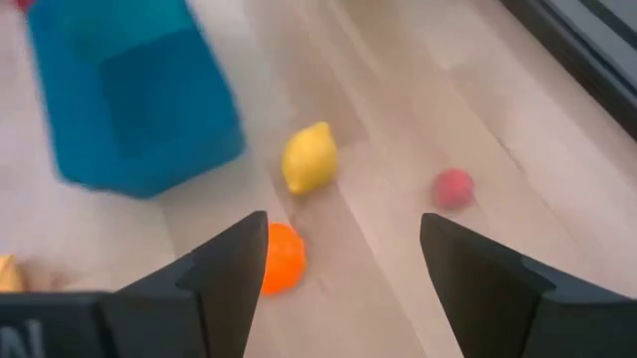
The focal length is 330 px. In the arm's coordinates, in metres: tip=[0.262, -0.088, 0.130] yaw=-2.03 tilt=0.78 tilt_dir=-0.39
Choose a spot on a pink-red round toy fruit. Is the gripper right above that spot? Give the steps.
Pink-red round toy fruit: pixel (454, 183)
Where the gripper would land: (343, 282)
Gap right in the picture: about 0.087 m
Gap up in the picture: about 0.072 m
Picture right, in the arm's axes = (cos(yaw), sin(yaw)) = (cos(-2.03), sin(-2.03)) = (-0.443, -0.896)
Picture up, in the arm's axes = (-sin(yaw), cos(yaw)) = (0.896, -0.443)
Move = gap right * picture right + gap up * picture up = 0.087 * (-0.443, -0.896) + 0.072 * (0.896, -0.443) = (0.026, -0.110) m
Goal = tip + move = (0.262, -0.088) + (0.026, -0.110) = (0.288, -0.198) m
Distance to move = sqrt(0.026^2 + (-0.110)^2) = 0.113 m
Lined up (within 0.02 m)? 0.113 >= 0.02, so no
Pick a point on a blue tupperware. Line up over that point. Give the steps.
Blue tupperware: pixel (144, 125)
Where the gripper would land: (343, 282)
Gap right in the picture: about -0.180 m
Gap up in the picture: about 0.138 m
Picture right, in the arm's axes = (cos(yaw), sin(yaw)) = (cos(-2.03), sin(-2.03)) = (-0.443, -0.896)
Picture up, in the arm's axes = (-sin(yaw), cos(yaw)) = (0.896, -0.443)
Move = gap right * picture right + gap up * picture up = -0.180 * (-0.443, -0.896) + 0.138 * (0.896, -0.443) = (0.203, 0.100) m
Goal = tip + move = (0.262, -0.088) + (0.203, 0.100) = (0.465, 0.012) m
Distance to move = sqrt(0.203^2 + 0.100^2) = 0.226 m
Lined up already (within 0.02 m)? 0.226 >= 0.02, so no
